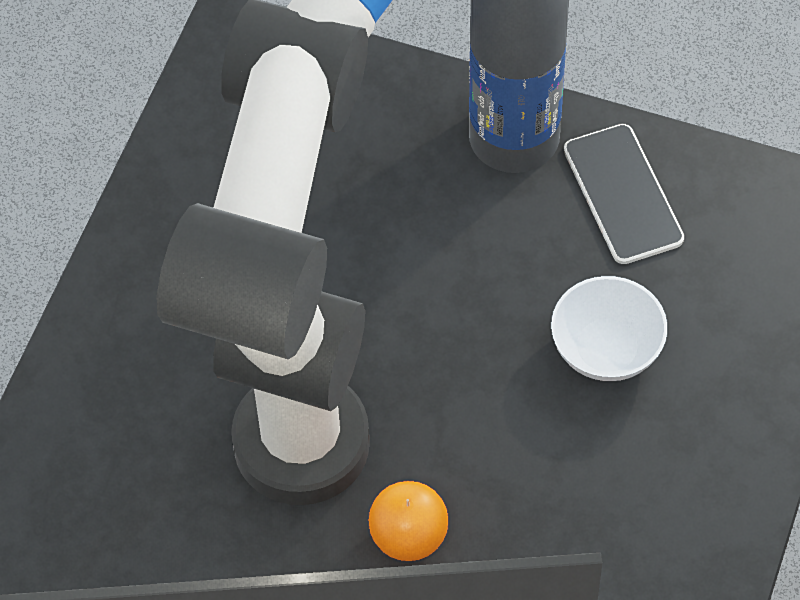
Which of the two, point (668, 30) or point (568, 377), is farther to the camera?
point (668, 30)

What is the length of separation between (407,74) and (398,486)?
1.571 ft

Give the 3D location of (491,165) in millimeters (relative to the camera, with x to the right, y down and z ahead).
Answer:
(88, -129, 2385)

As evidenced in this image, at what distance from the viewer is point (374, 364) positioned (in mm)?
2283

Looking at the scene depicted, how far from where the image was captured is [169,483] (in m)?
2.23

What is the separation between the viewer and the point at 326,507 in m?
2.21

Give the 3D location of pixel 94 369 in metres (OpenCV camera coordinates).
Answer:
(-0.280, 0.064, 2.285)

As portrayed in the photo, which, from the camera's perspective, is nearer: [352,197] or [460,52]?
[352,197]

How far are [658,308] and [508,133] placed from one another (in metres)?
0.22

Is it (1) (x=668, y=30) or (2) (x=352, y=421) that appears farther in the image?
(1) (x=668, y=30)

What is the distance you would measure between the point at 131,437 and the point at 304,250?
48.6 centimetres

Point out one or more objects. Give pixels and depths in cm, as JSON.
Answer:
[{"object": "phone", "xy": [623, 194], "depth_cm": 236.0}]

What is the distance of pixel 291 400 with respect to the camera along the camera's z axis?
2092 mm

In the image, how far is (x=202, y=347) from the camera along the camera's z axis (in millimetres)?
2295

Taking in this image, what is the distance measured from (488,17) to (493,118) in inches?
5.90

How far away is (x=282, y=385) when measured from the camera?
2.04m

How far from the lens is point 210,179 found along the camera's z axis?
2.39 meters

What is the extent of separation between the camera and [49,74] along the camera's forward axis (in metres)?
3.45
